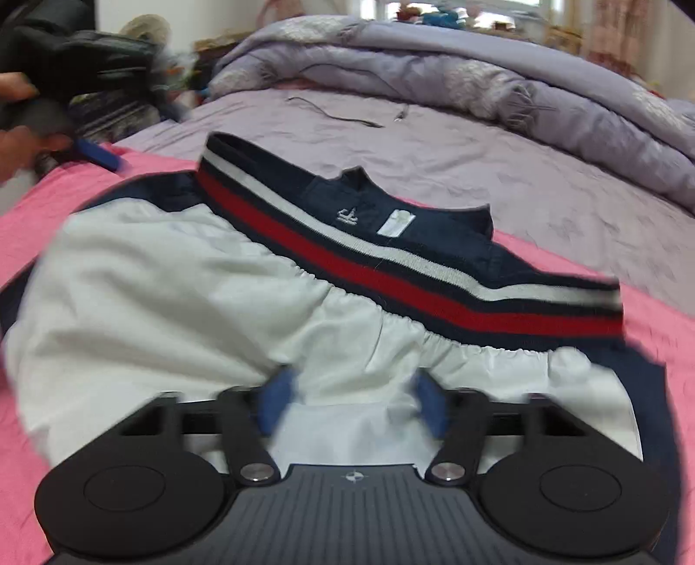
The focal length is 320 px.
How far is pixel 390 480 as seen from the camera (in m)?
0.055

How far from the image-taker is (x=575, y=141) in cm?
50.0

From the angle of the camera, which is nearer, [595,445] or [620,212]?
[595,445]

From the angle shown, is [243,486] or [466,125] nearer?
[243,486]

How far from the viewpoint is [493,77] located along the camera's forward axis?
511 millimetres

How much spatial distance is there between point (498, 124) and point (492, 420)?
720 mm

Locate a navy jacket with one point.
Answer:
[439, 244]

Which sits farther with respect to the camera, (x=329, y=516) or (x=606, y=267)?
(x=606, y=267)

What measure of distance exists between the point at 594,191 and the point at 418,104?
0.447m

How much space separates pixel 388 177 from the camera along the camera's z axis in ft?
1.197

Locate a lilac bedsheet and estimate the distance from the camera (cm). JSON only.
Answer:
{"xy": [499, 152], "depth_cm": 46.8}

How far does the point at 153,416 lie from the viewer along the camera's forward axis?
2.88 inches

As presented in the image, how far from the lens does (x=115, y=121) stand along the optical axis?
40.94 inches

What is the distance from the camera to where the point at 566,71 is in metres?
0.444

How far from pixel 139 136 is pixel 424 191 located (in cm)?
65.1

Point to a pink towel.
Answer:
[26,226]

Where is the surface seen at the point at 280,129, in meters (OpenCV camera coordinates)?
(-0.128, -0.296, 0.502)

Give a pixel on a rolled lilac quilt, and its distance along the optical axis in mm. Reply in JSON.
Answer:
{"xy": [478, 74], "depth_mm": 525}

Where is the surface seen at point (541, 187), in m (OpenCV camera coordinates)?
(0.264, -0.158, 0.386)

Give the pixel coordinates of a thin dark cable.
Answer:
(357,120)

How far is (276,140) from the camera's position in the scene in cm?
46.1

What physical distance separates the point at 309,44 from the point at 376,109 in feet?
1.108
